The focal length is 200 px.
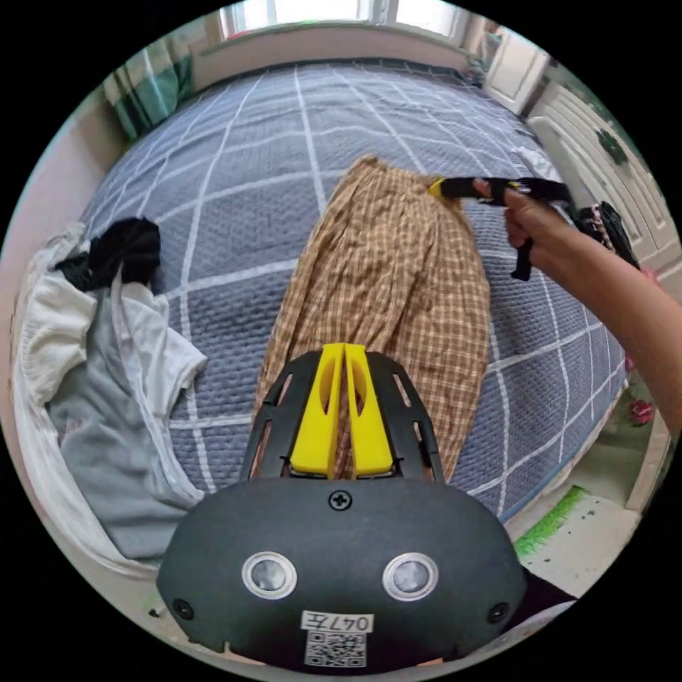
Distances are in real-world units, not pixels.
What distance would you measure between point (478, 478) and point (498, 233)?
0.376m

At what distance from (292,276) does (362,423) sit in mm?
177

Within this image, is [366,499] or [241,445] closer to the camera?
[366,499]

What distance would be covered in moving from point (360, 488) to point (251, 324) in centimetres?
19.3

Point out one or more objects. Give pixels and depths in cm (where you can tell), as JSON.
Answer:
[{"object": "bed", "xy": [284, 142]}, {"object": "brown plaid pants", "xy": [387, 284], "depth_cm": 19.1}]

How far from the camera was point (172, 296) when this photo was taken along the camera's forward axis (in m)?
0.192

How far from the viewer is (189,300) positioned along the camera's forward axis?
0.636 ft

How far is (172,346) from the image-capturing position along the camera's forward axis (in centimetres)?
18.1

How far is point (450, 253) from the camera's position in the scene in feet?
0.640

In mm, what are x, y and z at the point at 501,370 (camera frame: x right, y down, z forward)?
(208, 31, 211)

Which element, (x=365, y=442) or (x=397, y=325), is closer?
(x=365, y=442)

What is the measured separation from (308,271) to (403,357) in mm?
128

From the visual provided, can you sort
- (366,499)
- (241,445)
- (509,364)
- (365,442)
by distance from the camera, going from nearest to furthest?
(366,499) → (365,442) → (241,445) → (509,364)

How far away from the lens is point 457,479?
0.187 meters

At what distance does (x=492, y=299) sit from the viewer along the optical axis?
22.4 cm

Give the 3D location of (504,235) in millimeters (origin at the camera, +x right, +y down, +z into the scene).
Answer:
(282, -194, 246)

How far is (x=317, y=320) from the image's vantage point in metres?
0.188

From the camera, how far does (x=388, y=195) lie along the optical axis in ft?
0.688
